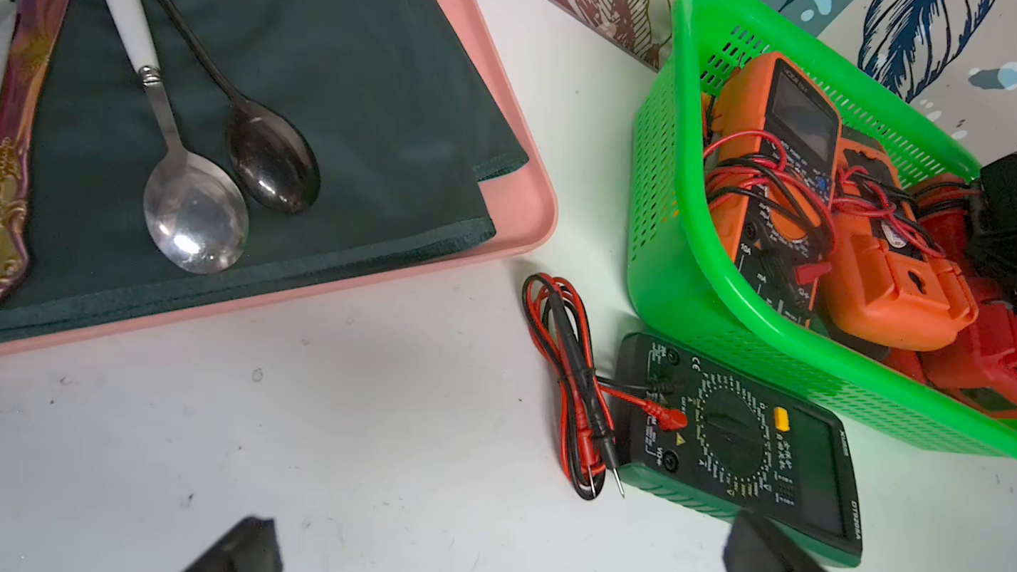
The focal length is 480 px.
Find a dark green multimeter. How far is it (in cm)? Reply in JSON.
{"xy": [762, 448], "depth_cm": 27.5}
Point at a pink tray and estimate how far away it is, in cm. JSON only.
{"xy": [520, 196], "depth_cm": 30.5}
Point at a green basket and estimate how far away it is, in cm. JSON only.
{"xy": [695, 300], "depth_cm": 25.6}
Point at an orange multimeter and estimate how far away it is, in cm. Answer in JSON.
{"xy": [894, 291], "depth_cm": 28.4}
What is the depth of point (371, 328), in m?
0.234
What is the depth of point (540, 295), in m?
0.271
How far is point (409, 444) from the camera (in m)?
0.220
